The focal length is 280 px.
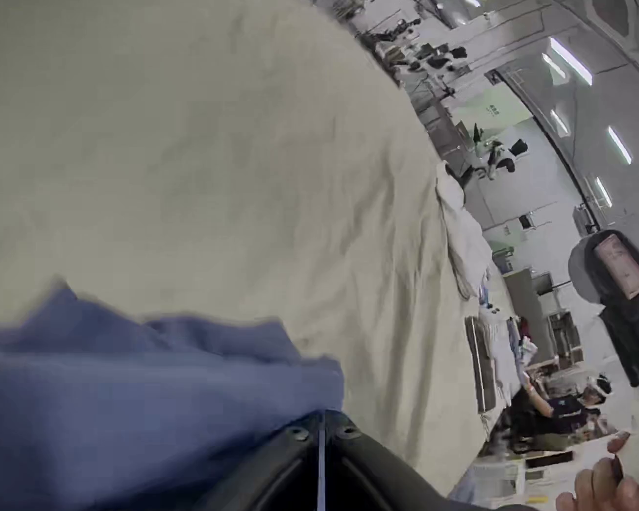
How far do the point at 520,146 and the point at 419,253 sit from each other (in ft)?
13.980

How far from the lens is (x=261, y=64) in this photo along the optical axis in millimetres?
227

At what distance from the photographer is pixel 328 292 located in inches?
7.35

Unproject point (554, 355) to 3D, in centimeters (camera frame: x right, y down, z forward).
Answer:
(257.0, 99.1, 219.1)

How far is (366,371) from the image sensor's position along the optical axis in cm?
19.0

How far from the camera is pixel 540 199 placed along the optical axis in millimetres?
3786

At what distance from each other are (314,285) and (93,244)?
0.128m

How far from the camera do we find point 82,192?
0.089 m

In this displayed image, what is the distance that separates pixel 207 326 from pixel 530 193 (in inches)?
212.85

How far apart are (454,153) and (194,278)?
516.0cm

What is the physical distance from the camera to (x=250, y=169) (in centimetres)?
17.0

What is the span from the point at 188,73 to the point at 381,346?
25.1 cm

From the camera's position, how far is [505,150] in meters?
3.215

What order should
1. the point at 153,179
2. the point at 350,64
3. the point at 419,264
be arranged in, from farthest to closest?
1. the point at 350,64
2. the point at 419,264
3. the point at 153,179

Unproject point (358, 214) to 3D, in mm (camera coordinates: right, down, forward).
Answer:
(36, -39, 256)

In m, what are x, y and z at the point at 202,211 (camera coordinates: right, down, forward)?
(-0.059, -0.023, 0.134)

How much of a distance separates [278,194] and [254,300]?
0.076 meters

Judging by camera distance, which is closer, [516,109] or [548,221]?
[516,109]

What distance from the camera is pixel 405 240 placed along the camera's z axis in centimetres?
31.1

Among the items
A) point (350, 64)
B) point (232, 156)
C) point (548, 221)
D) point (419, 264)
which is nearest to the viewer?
point (232, 156)

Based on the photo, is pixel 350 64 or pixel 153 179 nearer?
pixel 153 179

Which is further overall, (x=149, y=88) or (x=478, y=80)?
(x=478, y=80)

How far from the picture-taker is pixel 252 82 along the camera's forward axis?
0.206m
